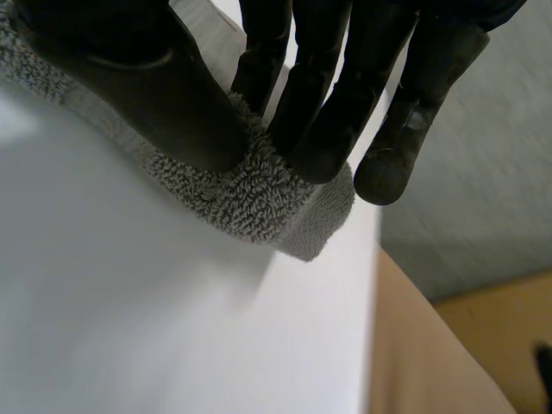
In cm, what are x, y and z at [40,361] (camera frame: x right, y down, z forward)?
(-8.5, 5.8, 12.3)

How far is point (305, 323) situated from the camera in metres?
0.233

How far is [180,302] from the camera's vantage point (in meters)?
0.169

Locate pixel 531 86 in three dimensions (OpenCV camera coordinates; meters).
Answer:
(0.417, -0.189, 0.542)

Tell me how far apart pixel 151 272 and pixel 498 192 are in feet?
2.451

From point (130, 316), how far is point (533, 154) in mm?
731

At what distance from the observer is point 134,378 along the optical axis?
14.5 centimetres

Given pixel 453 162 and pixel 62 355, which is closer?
pixel 62 355

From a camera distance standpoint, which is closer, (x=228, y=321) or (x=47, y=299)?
(x=47, y=299)

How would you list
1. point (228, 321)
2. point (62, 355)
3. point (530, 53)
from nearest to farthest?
point (62, 355), point (228, 321), point (530, 53)

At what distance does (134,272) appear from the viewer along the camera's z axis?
15.5 centimetres

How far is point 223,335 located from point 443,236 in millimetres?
773

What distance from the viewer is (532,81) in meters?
0.537

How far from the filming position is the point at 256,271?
211mm

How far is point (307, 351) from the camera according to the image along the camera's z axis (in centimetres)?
22.8

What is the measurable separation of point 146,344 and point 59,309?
0.131 ft

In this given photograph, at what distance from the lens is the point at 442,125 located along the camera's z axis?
0.627m

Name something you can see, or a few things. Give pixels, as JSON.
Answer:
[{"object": "brown floor", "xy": [448, 363]}]
